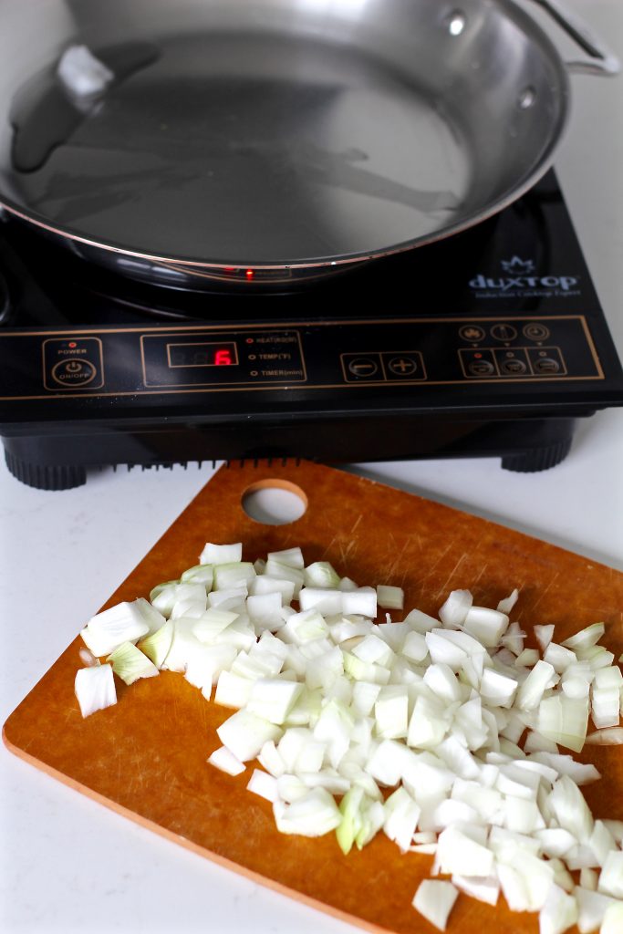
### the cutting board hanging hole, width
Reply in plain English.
From the image, the width of the cutting board hanging hole is estimated at 0.8 inches.

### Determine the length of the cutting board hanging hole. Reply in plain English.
End to end, the cutting board hanging hole spans about 1.1 inches.

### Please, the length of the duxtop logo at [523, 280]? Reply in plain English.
The overall length of the duxtop logo at [523, 280] works out to 1.9 inches.

